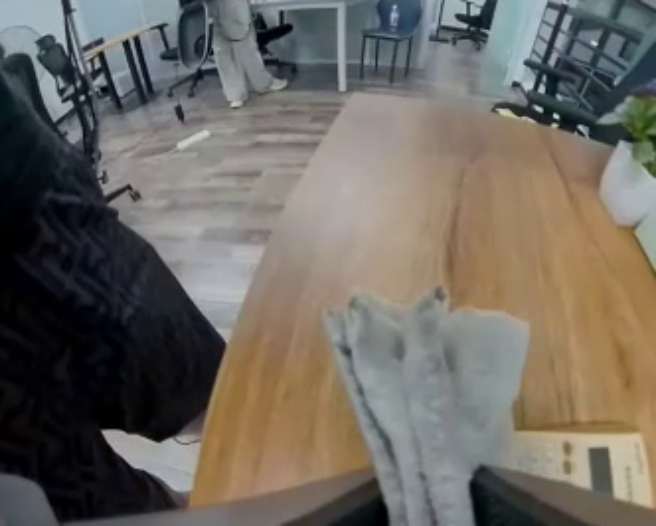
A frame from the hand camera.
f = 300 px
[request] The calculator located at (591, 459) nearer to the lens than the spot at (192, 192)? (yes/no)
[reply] Yes
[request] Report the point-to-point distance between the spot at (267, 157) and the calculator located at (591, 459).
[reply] 1.904 m
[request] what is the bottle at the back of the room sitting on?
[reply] the bottle is on the blue chair.
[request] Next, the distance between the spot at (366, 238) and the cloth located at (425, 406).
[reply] 0.155 m
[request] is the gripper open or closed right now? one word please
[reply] closed
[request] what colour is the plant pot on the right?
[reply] white
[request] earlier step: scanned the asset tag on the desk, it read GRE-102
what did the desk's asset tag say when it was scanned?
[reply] the desk's asset tag read GRE-102.
